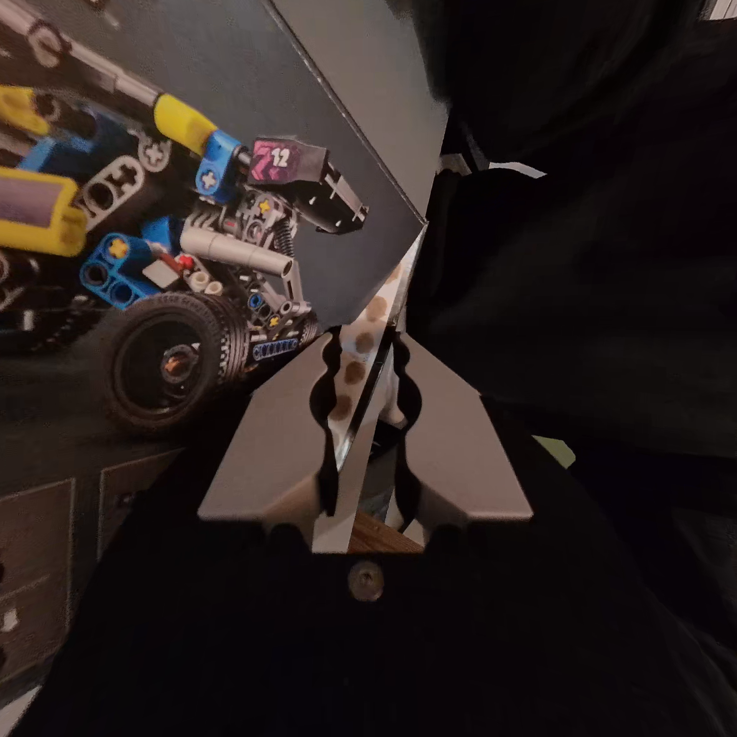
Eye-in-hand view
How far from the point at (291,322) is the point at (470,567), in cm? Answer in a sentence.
The distance separating the point at (470,567) and the point at (291,322) is roughly 9.0 cm.
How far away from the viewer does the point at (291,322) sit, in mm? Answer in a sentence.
The point at (291,322) lies at roughly 112 mm from the camera.
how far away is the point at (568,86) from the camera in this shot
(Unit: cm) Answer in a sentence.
The camera is separated from the point at (568,86) by 19.4 cm.
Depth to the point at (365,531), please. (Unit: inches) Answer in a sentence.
The distance between the lens and the point at (365,531) is 34.7 in.
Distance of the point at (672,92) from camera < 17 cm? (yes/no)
no
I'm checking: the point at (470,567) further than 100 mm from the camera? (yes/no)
no
